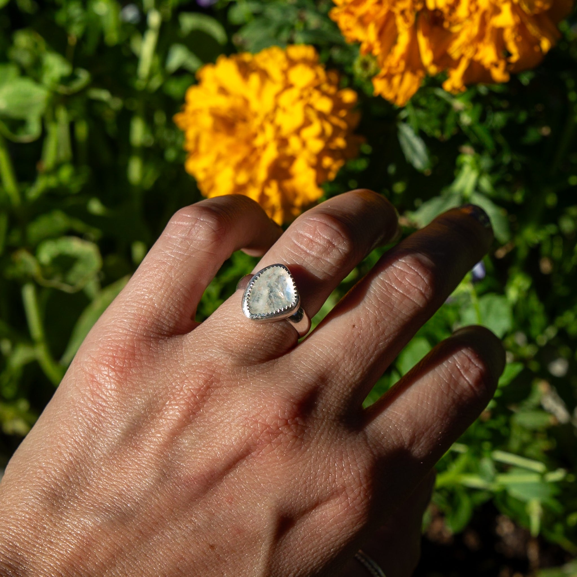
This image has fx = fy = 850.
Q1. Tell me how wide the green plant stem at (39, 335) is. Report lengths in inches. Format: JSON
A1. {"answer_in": 0.2}

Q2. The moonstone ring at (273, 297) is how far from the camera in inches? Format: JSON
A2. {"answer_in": 8.8}

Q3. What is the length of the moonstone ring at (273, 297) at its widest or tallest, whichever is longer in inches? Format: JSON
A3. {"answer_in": 0.9}

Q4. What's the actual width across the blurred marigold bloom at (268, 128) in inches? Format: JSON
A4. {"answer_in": 2.4}

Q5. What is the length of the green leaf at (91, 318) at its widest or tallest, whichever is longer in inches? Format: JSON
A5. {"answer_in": 2.0}

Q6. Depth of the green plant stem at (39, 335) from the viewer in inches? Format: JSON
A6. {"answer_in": 15.1}

